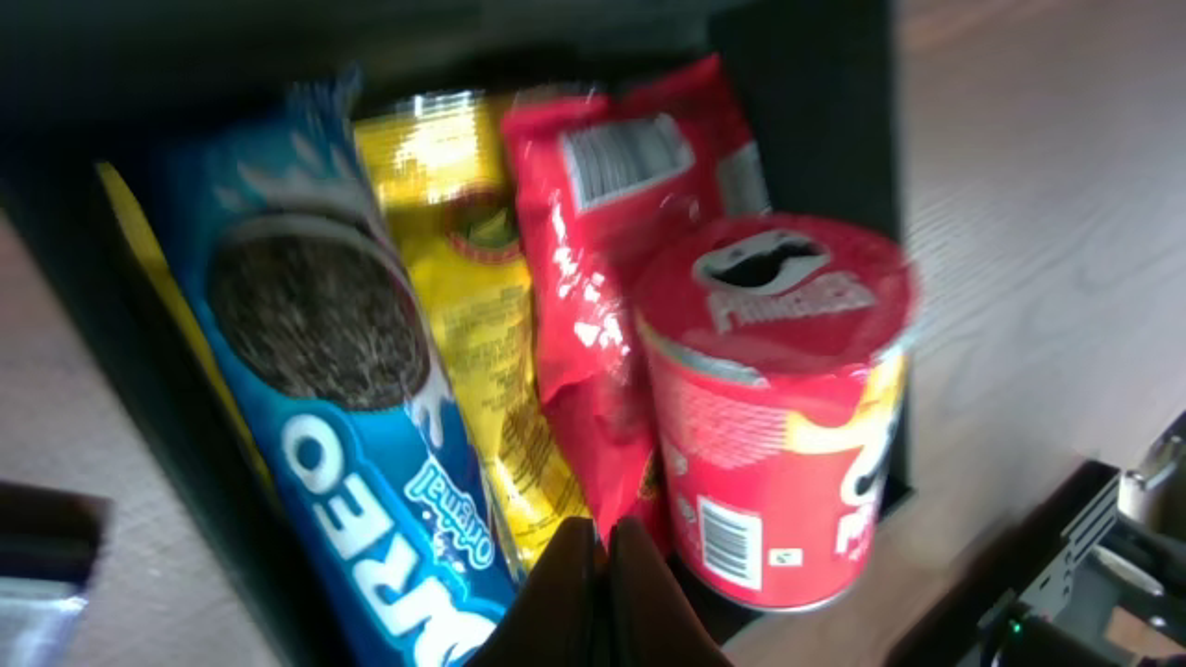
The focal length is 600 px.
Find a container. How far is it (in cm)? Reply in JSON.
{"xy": [775, 297], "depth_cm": 14.8}
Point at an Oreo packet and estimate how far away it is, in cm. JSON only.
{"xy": [252, 191], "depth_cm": 11.0}
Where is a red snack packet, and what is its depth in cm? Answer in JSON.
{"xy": [636, 165], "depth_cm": 16.4}
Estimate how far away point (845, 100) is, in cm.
17.8
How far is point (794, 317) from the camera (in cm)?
14.2
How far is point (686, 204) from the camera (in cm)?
17.6
